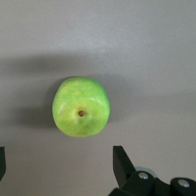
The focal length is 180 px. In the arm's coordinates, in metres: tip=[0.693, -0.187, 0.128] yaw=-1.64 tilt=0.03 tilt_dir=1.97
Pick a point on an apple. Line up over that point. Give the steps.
Apple: at (81, 106)
Going straight down, the gripper lands at: (63, 122)
Gap right in the image ≈ 0.024 m
Gap up in the image ≈ 0.022 m
Image right, in the arm's axes = (cos(yaw), sin(yaw)) = (cos(-1.64), sin(-1.64)) = (-0.069, -0.998)
Image up, in the arm's axes = (-sin(yaw), cos(yaw)) = (0.998, -0.069)
Move = gap right * image right + gap up * image up = 0.024 * (-0.069, -0.998) + 0.022 * (0.998, -0.069) = (0.020, -0.025) m
New position = tip + move = (0.693, -0.187) + (0.020, -0.025) = (0.713, -0.212) m
Distance to move = sqrt(0.020^2 + (-0.025)^2) = 0.032 m
Already lined up (within 0.02 m)? 0.032 >= 0.02, so no
